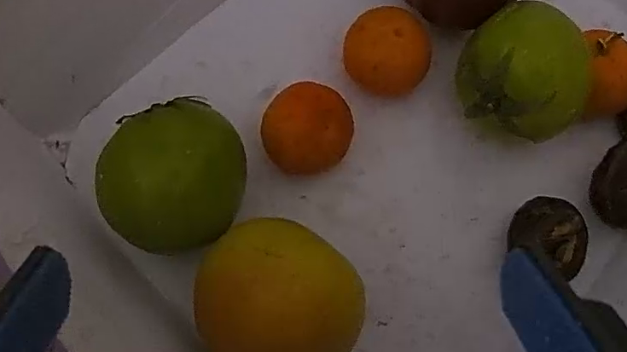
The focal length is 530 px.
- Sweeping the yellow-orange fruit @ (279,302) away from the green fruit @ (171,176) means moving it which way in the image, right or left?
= right
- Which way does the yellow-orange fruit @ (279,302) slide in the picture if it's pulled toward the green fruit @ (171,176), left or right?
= left
